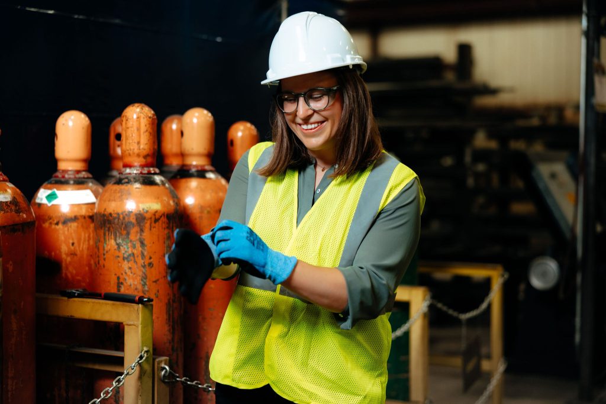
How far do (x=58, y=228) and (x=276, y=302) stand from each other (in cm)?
106

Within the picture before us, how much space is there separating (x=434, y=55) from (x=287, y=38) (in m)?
8.54

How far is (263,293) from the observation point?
1.84 m

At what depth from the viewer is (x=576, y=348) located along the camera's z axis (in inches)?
208

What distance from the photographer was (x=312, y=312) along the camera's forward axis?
1.79m

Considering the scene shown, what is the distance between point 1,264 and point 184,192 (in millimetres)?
912

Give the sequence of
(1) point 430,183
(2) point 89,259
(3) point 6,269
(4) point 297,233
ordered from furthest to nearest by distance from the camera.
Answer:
(1) point 430,183, (2) point 89,259, (3) point 6,269, (4) point 297,233

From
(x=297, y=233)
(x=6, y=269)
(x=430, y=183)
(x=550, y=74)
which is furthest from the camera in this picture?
(x=550, y=74)

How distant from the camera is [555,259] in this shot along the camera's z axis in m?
5.37

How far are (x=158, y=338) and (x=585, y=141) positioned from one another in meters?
3.53

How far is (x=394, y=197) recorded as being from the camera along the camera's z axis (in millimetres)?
1733

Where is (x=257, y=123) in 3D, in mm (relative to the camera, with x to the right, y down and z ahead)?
(-271, -471, 4348)

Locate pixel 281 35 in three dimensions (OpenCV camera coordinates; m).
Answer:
(-0.06, -0.44, 1.92)

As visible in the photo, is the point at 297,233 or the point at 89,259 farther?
the point at 89,259

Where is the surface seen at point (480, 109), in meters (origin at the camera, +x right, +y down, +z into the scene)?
(2.54, -1.32, 10.40)

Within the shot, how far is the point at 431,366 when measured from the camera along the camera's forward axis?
626cm

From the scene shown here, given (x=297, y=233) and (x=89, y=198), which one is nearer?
(x=297, y=233)

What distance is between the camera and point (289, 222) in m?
1.82

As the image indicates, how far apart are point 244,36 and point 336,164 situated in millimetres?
2516

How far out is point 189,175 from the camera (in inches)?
112

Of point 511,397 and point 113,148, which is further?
point 511,397

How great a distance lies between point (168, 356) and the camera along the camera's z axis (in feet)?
8.22

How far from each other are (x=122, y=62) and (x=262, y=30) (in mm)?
1070
